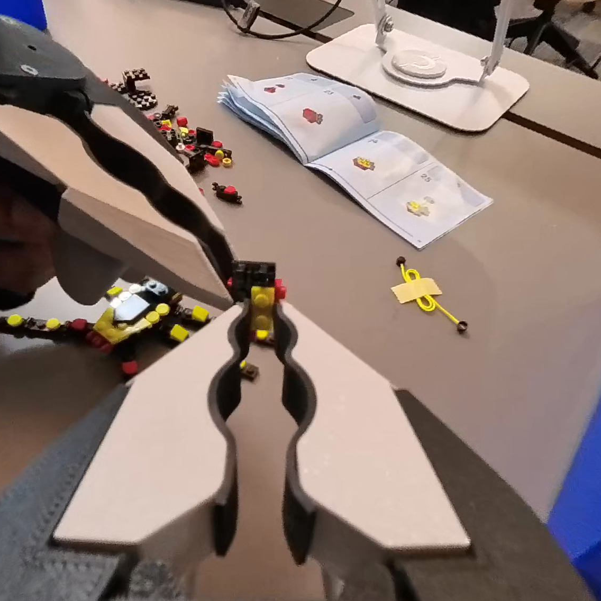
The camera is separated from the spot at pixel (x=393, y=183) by 390 mm.
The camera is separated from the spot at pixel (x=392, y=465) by 75 mm.
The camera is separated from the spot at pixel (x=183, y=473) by 70 mm.
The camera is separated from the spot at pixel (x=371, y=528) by 64 mm.
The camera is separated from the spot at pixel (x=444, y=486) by 72 mm.
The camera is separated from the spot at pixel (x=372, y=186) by 383 mm.
